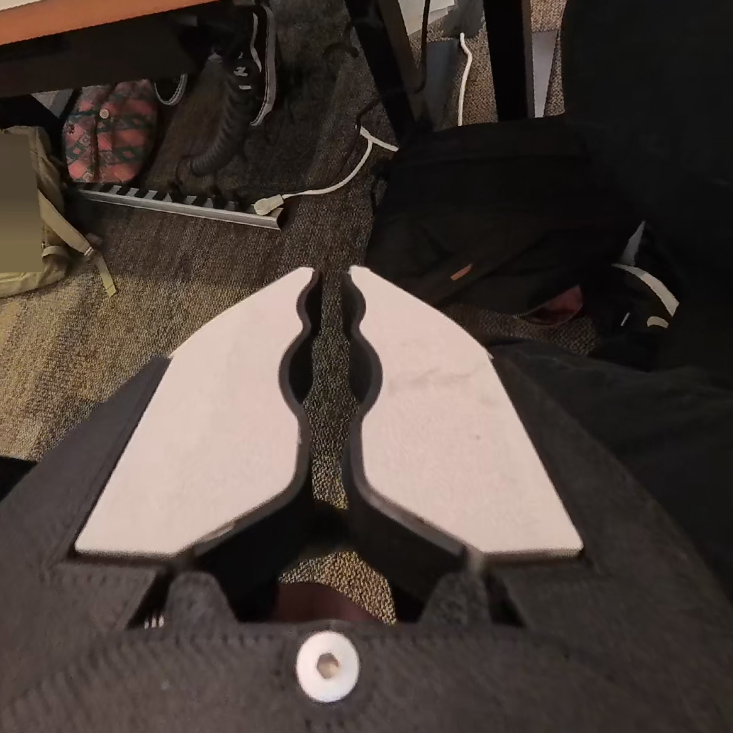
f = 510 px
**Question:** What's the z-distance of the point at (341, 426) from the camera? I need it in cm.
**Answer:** Estimated at 93.7 centimeters.

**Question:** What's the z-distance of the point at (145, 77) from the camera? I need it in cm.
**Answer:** About 53.3 centimeters.

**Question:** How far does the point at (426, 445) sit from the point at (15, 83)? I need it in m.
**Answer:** ~0.787 meters

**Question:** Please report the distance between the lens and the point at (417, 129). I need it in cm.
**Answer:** The point at (417, 129) sits about 95.5 centimeters away.

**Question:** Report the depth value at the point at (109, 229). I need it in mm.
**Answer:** Roughly 1289 millimeters from the viewpoint.

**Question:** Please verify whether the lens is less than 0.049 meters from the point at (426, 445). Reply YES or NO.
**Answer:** NO.

